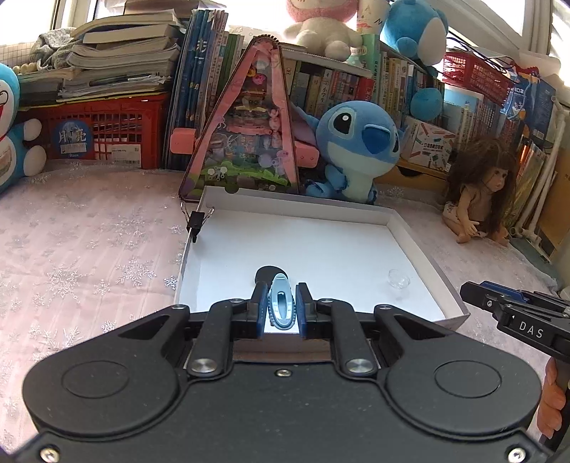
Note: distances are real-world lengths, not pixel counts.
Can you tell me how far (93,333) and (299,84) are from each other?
0.50 meters

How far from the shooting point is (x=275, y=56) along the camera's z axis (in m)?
0.28

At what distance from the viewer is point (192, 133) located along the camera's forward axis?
369 mm

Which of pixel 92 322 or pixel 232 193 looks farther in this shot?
pixel 232 193

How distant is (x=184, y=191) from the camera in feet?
1.19

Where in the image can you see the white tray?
[410,228]

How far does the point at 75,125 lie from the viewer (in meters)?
0.35

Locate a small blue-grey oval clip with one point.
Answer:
[281,307]

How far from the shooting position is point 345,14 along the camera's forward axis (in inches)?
16.58

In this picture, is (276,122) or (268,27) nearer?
(276,122)

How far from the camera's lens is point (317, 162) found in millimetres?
420

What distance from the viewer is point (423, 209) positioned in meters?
0.53

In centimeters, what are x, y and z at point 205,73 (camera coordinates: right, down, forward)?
(-12.8, -24.7, 37.0)

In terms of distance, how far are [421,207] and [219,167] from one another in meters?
0.43

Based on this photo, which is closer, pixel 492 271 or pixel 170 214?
pixel 170 214

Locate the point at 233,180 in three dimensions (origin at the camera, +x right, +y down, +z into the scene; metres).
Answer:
(-0.072, -0.064, 0.378)

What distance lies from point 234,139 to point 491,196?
1.834ft

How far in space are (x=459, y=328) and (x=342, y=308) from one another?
271mm

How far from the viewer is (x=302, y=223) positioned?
0.38m
